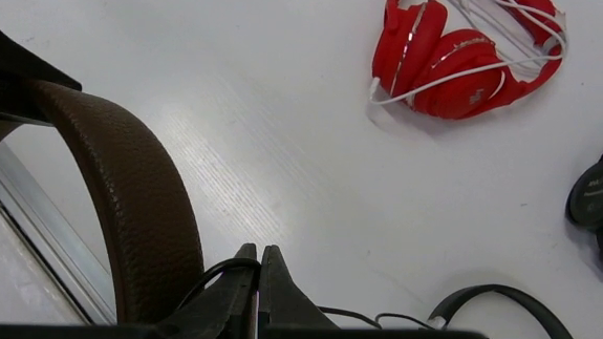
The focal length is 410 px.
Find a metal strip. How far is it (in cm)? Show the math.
Position in the image: (61, 248)
Edge pixels: (36, 250), (68, 224)
Size in pixels = √((68 - 36)² + (250 - 224)²) = 41 px
True size ≈ 3.9 cm
Distance = focal length · true size / size in pixels = 410 · 3.9 / 41 = 39.0 cm
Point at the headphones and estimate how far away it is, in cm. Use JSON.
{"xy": [450, 77], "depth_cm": 34.9}
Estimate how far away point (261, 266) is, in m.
0.120
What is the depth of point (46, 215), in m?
0.396
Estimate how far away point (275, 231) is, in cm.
39.2
